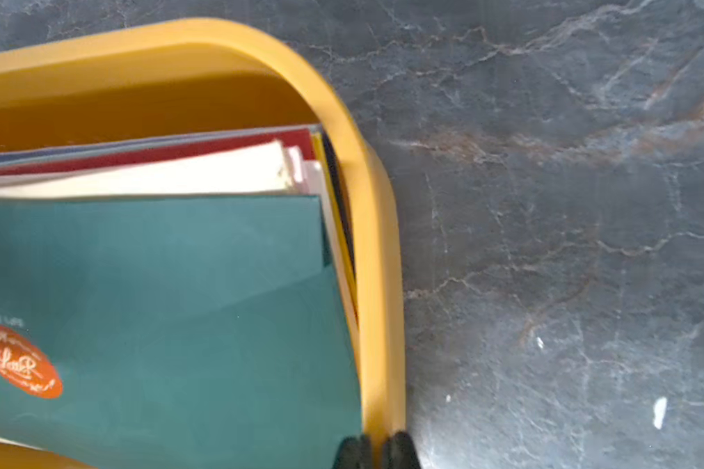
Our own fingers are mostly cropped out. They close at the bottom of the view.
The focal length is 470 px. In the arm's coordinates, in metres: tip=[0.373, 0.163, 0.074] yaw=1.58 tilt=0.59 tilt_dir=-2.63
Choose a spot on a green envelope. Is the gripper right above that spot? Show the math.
Green envelope: at (176, 300)
Where the gripper would land: (438, 363)
Error right in the image ≈ -0.061 m
Error up in the image ≈ 0.025 m
Image right, in the arm's axes = (cos(yaw), sin(yaw)) = (cos(1.58), sin(1.58)) = (-0.009, 1.000)
Image up, in the arm's axes = (-sin(yaw), cos(yaw)) = (-1.000, -0.009)
Move = error right × image right + error up × image up = -0.061 × (-0.009, 1.000) + 0.025 × (-1.000, -0.009) = (-0.024, -0.061) m
Goal = tip + move = (0.373, 0.163) + (-0.024, -0.061) = (0.349, 0.102) m
Distance to move = √((-0.024)² + (-0.061)²) = 0.066 m
Lined up (within 0.02 m)? 0.066 ≥ 0.02, so no
